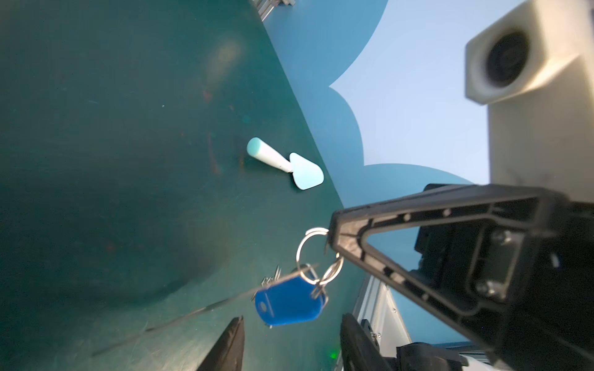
does the surface at (53, 212) sit further than 24 centimetres away from the lens
Answer yes or no.
Answer: no
Of the two, the surface at (106, 140) and the surface at (290, 13), which one is farther back?
Answer: the surface at (290, 13)
Determine whether the surface at (371, 186) is located at a distance greater than 100 centimetres from the camera. Answer yes or no.
Answer: no
How far does the camera sit from the surface at (329, 234)? Report lengths in cm. Spell it out.
Answer: ten centimetres
How far is the surface at (482, 297) located from the surface at (106, 140)? Report lengths in cm. Spell it out.
Answer: twenty-seven centimetres
Depth to the surface at (72, 140), please. Report lengths in cm. Spell it out.
Answer: sixteen centimetres
